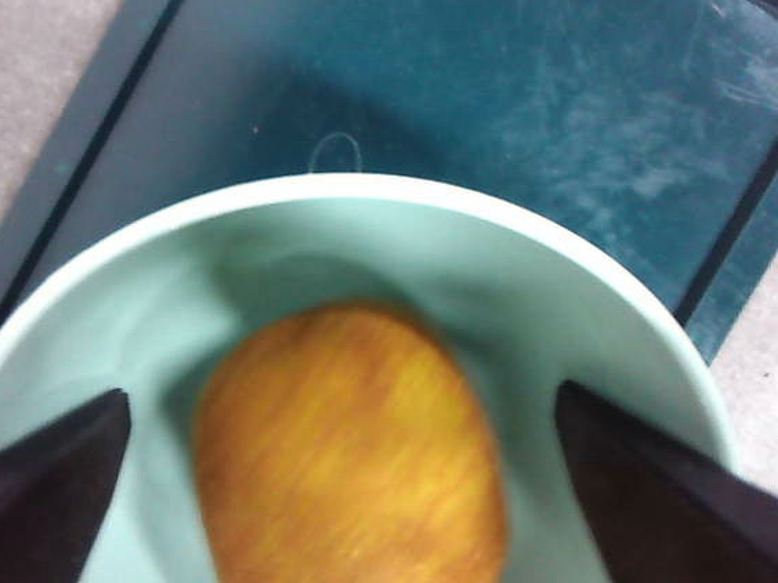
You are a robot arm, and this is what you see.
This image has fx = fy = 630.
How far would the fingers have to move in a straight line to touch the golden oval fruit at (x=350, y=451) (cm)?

1.6cm

